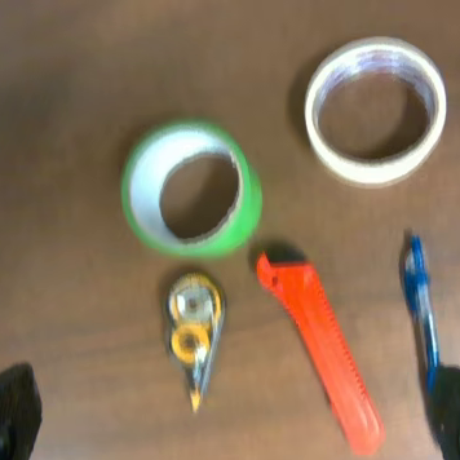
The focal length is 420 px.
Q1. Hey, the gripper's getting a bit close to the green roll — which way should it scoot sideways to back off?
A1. right

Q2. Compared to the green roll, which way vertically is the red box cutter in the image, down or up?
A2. down

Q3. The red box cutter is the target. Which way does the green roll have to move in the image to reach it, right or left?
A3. right

